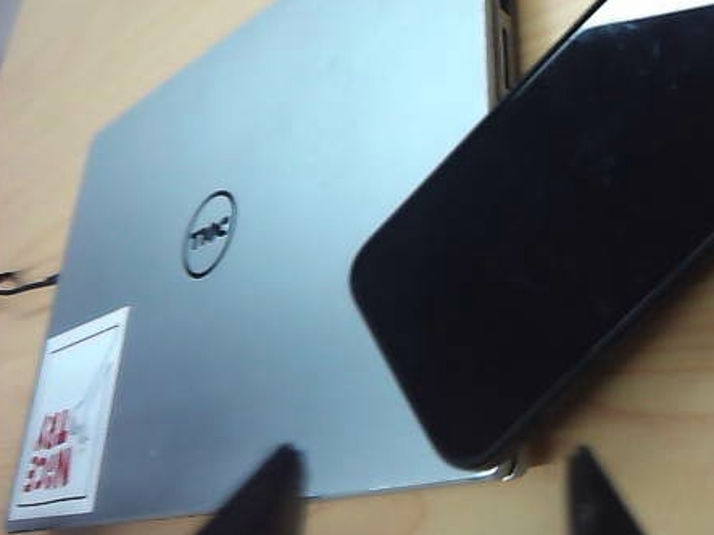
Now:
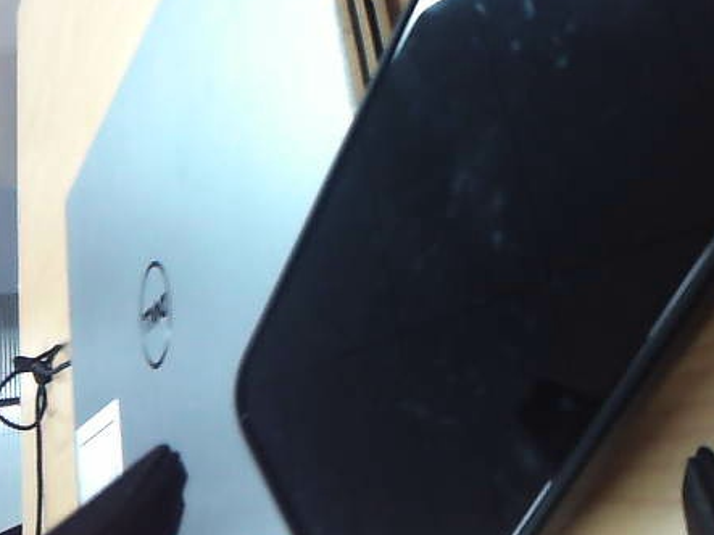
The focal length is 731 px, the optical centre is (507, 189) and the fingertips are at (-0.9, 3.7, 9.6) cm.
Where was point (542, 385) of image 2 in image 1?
[621, 268]
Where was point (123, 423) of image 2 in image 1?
[129, 327]
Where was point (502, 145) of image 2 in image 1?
[622, 128]
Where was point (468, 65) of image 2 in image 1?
[606, 79]
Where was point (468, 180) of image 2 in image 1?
[590, 146]
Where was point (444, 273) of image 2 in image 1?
[560, 198]
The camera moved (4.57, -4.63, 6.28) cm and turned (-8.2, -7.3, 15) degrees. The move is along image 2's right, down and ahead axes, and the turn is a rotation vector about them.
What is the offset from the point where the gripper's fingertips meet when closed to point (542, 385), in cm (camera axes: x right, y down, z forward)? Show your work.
Match in image 1: (621, 268)
Lens distortion: small
Without the rotation = (621, 268) rotated by (8.2, 7.3, -15) degrees = (721, 119)
Shift in y = 119 - 385 = -266 px
Pixels from centre = 119 - 189 = -70 px
Depth = (focal length × move down - pixels from centre × move ahead) / shift = (731 × (-4.63) - (-70) × 6.28) / (-266) = (-3384.53 - (-439.6)) / (-266) = -2944.93 / (-266) = 11.1 cm
Right of the camera = (x - centre x) × depth / focal length = (542 - 507) × 11.1 / 731 = 0.5 cm
Down from the camera = (y - centre y) × depth / focal length = (385 - 189) × 11.1 / 731 = 3.0 cm
From the fingertips = (right, down, depth) - fingertips = (0.5, 3.0, 11.1) - (-0.9, 3.7, 9.6) = (1.4, -0.7, 1.5) cm
Between the fingers? no
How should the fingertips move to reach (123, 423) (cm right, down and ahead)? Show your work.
Match in image 1: (129, 327)
Lens distortion: small
Without the rotation = (129, 327) rotated by (8.2, 7.3, -15) degrees = (278, 292)
Shift in x = 278 - 123 = 155 px
Pixels from centre = 278 - 507 = -229 px
Depth = (focal length × move right - pixels from centre × move ahead) / shift = (731 × 4.57 - (-229) × 6.28) / 155 = (3340.67 - (-1438.12)) / 155 = 4778.79 / 155 = 30.8 cm
Right of the camera = (x - centre x) × depth / focal length = (123 - 507) × 30.8 / 731 = -16.2 cm
Down from the camera = (y - centre y) × depth / focal length = (423 - 189) × 30.8 / 731 = 9.9 cm
From the fingertips = (right, down, depth) - fingertips = (-16.2, 9.9, 30.8) - (-0.9, 3.7, 9.6) = (-15.3, 6.2, 21.2) cm
Between the fingers? no
